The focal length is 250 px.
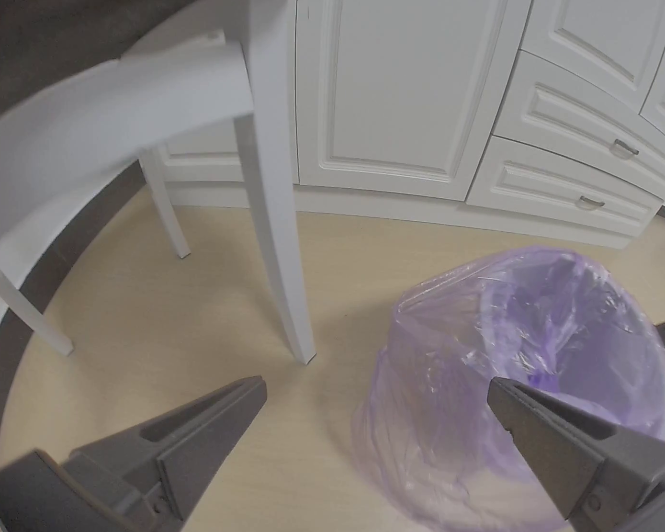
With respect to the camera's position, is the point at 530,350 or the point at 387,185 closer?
the point at 530,350

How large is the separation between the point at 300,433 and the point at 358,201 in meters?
0.494

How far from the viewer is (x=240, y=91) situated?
11.0cm

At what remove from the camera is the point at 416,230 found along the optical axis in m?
0.597

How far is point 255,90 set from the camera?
11.4 cm

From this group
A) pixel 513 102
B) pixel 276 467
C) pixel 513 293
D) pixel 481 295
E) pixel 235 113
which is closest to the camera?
pixel 235 113

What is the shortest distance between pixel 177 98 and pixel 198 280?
1.508 ft

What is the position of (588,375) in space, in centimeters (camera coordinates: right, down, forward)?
(25.0, 11.6, 15.4)

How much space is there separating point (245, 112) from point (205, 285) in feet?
1.414

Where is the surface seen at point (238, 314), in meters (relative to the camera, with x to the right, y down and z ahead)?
(-0.170, 0.085, 0.435)

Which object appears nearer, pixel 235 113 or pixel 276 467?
pixel 235 113

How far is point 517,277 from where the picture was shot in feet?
0.641

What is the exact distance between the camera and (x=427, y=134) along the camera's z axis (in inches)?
17.29

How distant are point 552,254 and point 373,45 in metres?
0.428

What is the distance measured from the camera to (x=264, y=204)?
0.167 meters

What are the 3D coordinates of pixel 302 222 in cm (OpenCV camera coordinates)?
(-7.5, -10.7, 61.4)

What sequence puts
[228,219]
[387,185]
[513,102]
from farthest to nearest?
1. [228,219]
2. [387,185]
3. [513,102]

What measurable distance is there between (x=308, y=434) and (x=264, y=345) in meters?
0.154

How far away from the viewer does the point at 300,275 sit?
0.240 meters

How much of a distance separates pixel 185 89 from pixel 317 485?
394 mm

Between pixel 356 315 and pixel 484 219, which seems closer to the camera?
pixel 356 315

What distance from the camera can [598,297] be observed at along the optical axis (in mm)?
175

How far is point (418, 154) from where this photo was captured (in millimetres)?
475
